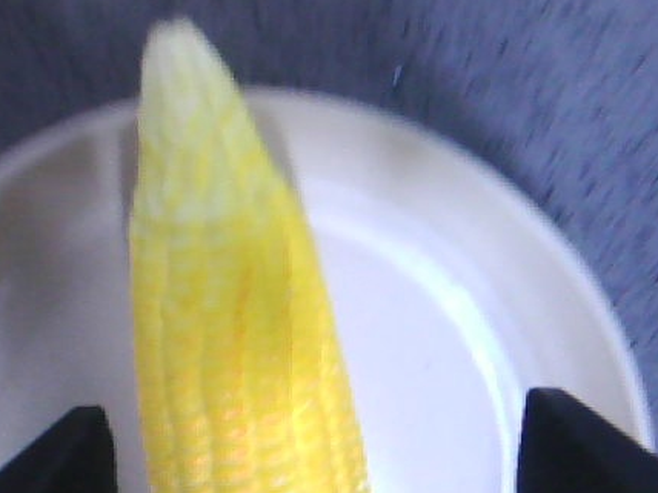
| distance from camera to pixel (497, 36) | 19.0 centimetres. |
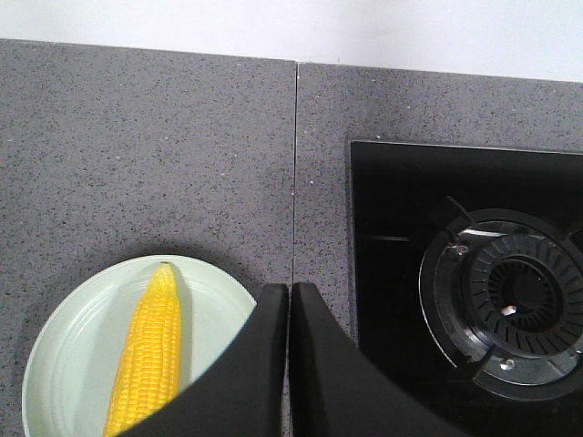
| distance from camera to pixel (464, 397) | 38.5 centimetres. |
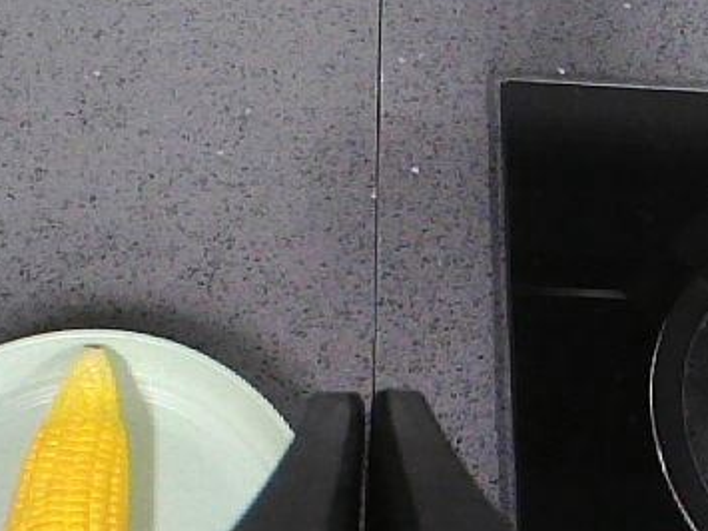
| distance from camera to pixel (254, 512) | 8.8 centimetres. |
